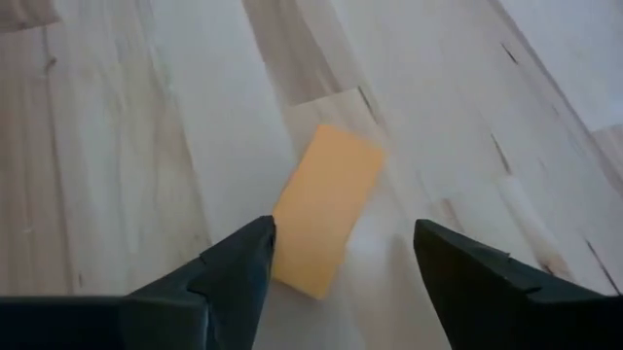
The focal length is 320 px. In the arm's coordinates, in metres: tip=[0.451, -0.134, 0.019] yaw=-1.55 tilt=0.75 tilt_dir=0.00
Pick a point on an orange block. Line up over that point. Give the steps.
Orange block: pixel (326, 209)
Going straight down, the gripper lands at: (343, 238)
Gap right in the picture ≈ -0.007 m
Gap up in the picture ≈ 0.011 m
Picture right, in the arm's axes = (cos(yaw), sin(yaw)) = (cos(-1.55), sin(-1.55)) = (0.021, -1.000)
Picture up, in the arm's axes = (-sin(yaw), cos(yaw)) = (1.000, 0.021)
Move = gap right × picture right + gap up × picture up = -0.007 × (0.021, -1.000) + 0.011 × (1.000, 0.021) = (0.011, 0.007) m
Goal = tip + move = (0.451, -0.134) + (0.011, 0.007) = (0.462, -0.127) m
Length of the move = √(0.011² + 0.007²) = 0.013 m
Lined up already (within 0.02 m)? 0.013 < 0.02, so yes
